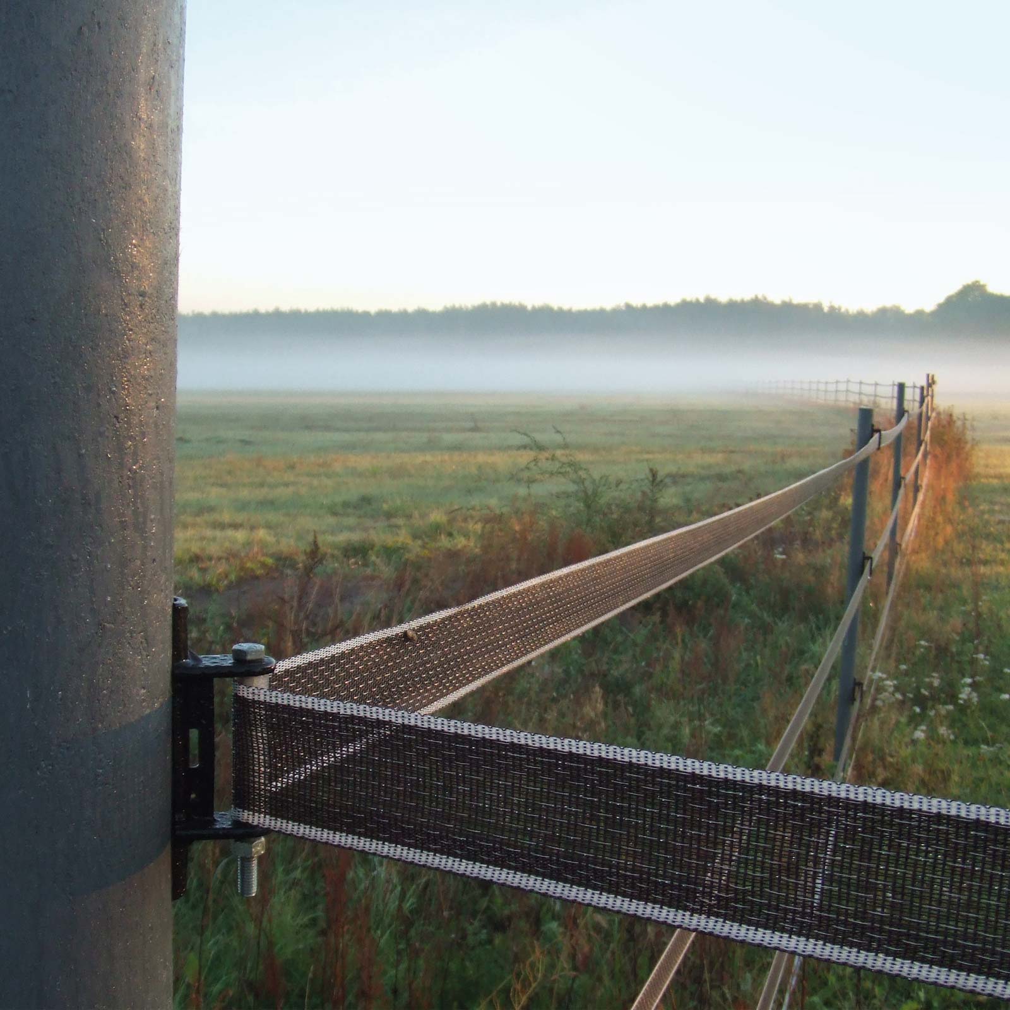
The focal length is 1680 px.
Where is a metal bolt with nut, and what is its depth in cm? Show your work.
Position in the image: (250, 846)
Opposite edges: (247, 896), (250, 641)
Apparent size = sqrt((250 - 247)**2 + (896 - 641)**2) = 255 px
Real size ~ 6.0 cm
Distance from the camera = focal length * real size / apparent size = 1680 * 6.0 / 255 = 39.5 cm
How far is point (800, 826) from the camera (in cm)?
34.9
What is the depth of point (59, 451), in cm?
33.7
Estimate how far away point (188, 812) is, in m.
0.38
